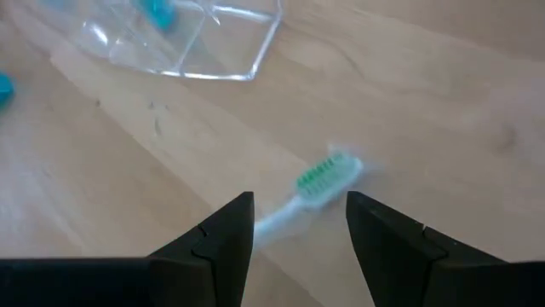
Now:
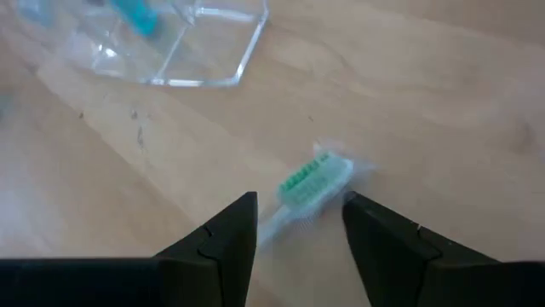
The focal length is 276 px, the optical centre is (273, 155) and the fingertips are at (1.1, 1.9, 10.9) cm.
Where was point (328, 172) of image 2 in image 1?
[341, 170]
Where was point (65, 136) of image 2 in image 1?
[83, 122]
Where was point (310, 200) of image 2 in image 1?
[324, 192]
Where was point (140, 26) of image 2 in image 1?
[156, 18]
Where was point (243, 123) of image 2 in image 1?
[258, 116]
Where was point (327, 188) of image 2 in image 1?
[339, 184]
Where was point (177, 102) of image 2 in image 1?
[194, 95]
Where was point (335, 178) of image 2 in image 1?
[346, 175]
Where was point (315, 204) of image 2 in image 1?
[328, 195]
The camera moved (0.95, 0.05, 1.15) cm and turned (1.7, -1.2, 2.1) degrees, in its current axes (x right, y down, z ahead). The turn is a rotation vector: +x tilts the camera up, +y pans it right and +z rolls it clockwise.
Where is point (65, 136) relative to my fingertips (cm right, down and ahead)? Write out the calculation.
Same point in image 1: (83, 122)
Lens distortion: small
With the camera's turn undone = (83, 122) rotated by (-1.7, 1.2, -2.1) degrees = (91, 137)
Shift in x = 91 − 65 = 26 px
Pixels from centre = 91 − 273 = -182 px
Depth = (focal length × move right − pixels from centre × move ahead) ÷ shift = (276 × 0.95 − (-182) × 1.15) ÷ 26 = (262.2 − (-209.3)) ÷ 26 = 471.5 ÷ 26 = 18.1 cm
Right of the camera ≈ -13.8 cm
Down from the camera ≈ -1.2 cm
Offset = (right, down, depth) − fingertips = (-13.8, -1.2, 18.1) − (1.1, 1.9, 10.9) = (-14.9, -3.1, 7.2) cm
Would closing now pinch that exact spot? no
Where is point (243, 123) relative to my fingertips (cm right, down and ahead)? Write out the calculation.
Same point in image 1: (258, 116)
Lens distortion: small
With the camera's turn undone = (258, 116) rotated by (-1.7, 1.2, -2.1) degrees = (263, 125)
Shift in x = 263 − 243 = 20 px
Pixels from centre = 263 − 273 = -10 px
Depth = (focal length × move right − pixels from centre × move ahead) ÷ shift = (276 × 0.95 − (-10) × 1.15) ÷ 20 = (262.2 − (-11.5)) ÷ 20 = 273.7 ÷ 20 = 13.7 cm
Right of the camera = (x − centre x) × depth ÷ focal length = (243 − 273) × 13.7 ÷ 276 = -1.5 cm
Down from the camera = (y − centre y) × depth ÷ focal length = (123 − 155) × 13.7 ÷ 276 = -1.6 cm
Offset = (right, down, depth) − fingertips = (-1.5, -1.6, 13.7) − (1.1, 1.9, 10.9) = (-2.6, -3.5, 2.8) cm
Would closing now pinch that exact spot? no
